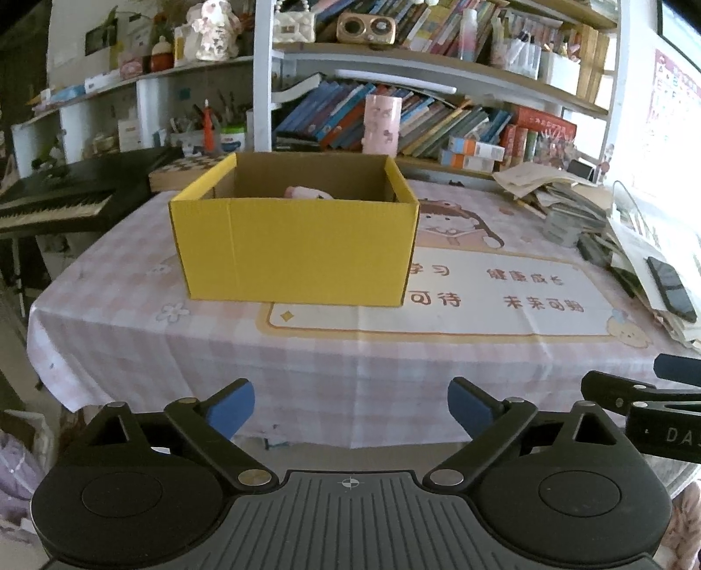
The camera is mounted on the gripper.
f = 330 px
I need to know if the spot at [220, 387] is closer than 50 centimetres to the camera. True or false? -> True.
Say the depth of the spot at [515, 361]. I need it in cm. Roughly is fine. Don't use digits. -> Thirty centimetres.
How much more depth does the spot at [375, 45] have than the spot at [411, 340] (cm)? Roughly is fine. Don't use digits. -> Twenty-seven centimetres.
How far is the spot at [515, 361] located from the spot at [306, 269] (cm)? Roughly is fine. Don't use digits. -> Twenty-three centimetres.
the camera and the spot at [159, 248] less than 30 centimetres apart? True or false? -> False.
